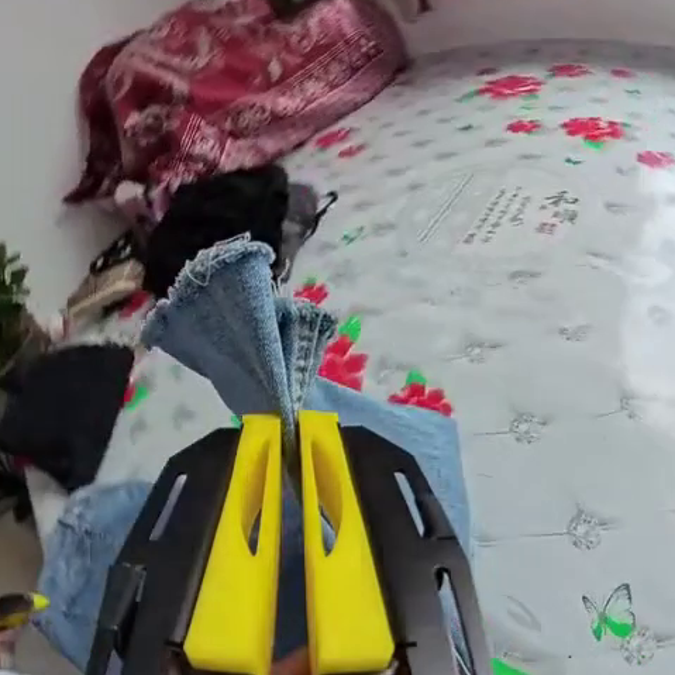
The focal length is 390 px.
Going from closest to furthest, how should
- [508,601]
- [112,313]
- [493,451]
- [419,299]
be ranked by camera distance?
[508,601]
[493,451]
[419,299]
[112,313]

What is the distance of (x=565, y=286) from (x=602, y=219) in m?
0.179

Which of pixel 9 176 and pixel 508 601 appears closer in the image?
pixel 508 601

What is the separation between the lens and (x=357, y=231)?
2.669 ft

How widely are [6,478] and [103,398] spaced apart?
912mm

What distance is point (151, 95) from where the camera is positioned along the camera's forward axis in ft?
3.519

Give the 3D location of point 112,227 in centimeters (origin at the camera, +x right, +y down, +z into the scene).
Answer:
(-88.5, -48.5, 142.7)

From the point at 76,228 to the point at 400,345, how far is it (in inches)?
55.89

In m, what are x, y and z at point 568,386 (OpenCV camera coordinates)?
(0.267, 0.044, 0.418)

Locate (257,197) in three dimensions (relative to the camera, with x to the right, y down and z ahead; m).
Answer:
(-0.148, -0.277, 0.753)

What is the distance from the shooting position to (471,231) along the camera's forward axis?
671 millimetres

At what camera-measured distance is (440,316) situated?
1.868 ft

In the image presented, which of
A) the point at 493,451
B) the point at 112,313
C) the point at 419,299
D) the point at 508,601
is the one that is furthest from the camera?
the point at 112,313

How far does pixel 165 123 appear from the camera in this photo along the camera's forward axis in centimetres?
110.5

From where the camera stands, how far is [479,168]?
0.800 meters

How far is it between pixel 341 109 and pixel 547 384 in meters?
1.287

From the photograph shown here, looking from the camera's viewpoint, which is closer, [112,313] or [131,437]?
[131,437]

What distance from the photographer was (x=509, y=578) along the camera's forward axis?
0.308m

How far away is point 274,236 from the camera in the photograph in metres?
0.762

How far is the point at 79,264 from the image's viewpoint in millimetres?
1358

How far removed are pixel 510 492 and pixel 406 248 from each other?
463mm

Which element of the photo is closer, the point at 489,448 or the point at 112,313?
the point at 489,448

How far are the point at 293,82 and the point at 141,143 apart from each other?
56.1 centimetres
